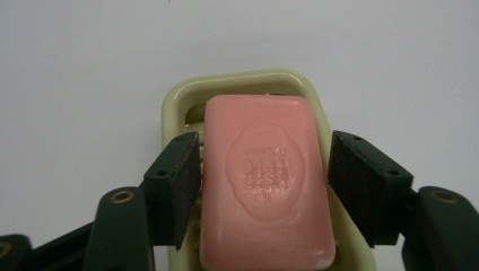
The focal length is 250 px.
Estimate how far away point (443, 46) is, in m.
0.20
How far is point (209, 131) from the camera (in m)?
0.09
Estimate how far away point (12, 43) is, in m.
0.18
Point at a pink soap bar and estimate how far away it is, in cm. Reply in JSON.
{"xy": [267, 228], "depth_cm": 7.8}
